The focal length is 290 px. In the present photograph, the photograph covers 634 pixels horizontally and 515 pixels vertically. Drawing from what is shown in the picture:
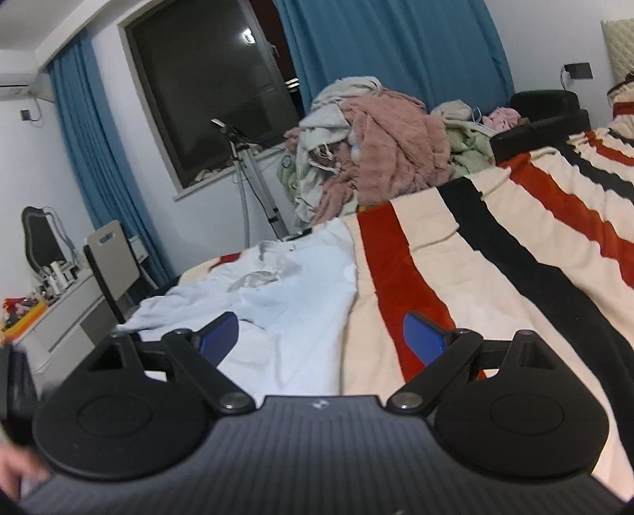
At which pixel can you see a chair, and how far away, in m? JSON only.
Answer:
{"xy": [111, 266], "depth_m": 1.195}

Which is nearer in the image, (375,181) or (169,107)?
(375,181)

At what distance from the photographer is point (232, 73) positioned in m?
1.611

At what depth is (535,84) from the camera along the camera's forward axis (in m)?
1.263

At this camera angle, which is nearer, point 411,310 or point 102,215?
point 411,310

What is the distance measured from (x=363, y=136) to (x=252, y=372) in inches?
40.45

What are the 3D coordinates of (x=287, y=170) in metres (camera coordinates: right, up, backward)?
(-0.184, 0.397, -1.508)

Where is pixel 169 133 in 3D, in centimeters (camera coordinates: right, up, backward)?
(-104.4, 76.4, -170.6)

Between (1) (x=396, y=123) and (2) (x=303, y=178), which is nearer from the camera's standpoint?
(1) (x=396, y=123)

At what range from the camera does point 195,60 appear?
5.069 ft

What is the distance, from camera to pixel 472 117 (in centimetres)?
139.8

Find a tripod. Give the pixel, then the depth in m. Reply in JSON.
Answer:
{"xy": [254, 178], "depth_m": 1.447}

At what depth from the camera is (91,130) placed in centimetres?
143.7

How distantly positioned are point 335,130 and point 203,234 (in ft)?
3.812

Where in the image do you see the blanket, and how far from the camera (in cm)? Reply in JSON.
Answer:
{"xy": [495, 277], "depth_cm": 38.8}

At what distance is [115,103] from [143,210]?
81.9cm

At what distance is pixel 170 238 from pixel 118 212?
434 millimetres

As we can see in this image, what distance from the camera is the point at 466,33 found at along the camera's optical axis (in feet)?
4.476

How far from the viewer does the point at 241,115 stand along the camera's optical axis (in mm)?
1717

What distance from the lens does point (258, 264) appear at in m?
0.698
